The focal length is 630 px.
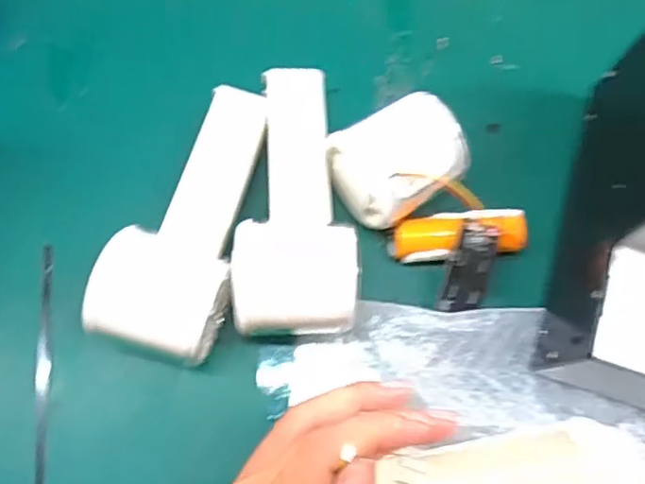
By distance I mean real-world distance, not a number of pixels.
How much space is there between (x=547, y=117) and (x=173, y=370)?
267 mm

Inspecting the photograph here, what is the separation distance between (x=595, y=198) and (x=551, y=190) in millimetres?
25

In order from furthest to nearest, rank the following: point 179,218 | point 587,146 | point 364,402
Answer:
1. point 587,146
2. point 179,218
3. point 364,402

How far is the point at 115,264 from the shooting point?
30.2 cm

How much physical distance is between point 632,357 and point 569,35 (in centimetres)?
21.7

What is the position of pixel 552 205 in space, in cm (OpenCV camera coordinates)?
(13.7, -2.2, 37.6)

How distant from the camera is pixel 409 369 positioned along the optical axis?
335 mm

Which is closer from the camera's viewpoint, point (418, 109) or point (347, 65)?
point (418, 109)

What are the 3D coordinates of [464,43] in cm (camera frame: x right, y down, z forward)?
(9.1, -12.8, 40.6)

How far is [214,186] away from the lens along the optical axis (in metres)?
0.341

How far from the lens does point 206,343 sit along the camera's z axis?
11.90 inches

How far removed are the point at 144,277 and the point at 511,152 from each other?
22.7 centimetres

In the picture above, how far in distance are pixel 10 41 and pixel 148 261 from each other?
0.174m

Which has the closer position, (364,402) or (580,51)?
(364,402)

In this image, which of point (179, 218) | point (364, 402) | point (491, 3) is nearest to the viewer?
point (364, 402)

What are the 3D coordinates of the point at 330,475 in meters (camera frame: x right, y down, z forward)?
(0.003, 0.089, 0.241)

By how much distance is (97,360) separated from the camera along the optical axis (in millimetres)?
335

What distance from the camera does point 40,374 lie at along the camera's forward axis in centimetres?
33.6

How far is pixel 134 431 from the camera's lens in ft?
1.079

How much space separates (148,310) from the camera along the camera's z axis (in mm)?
303

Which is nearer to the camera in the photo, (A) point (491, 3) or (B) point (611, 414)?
(B) point (611, 414)

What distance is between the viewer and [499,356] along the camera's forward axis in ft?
1.125

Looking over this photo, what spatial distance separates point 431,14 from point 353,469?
0.299 meters
